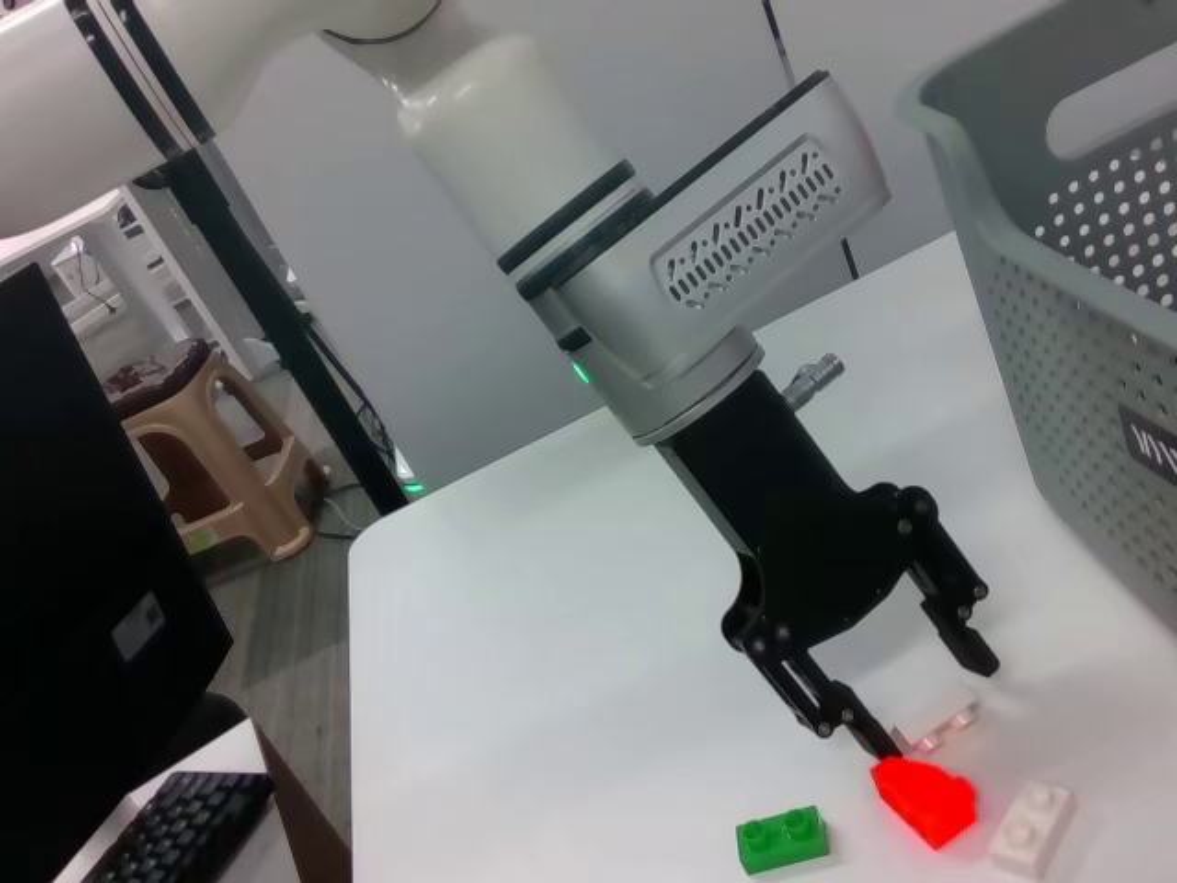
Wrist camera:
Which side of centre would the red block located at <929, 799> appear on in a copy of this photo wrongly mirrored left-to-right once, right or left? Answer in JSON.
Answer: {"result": "left"}
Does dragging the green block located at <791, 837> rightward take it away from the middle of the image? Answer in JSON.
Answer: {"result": "yes"}
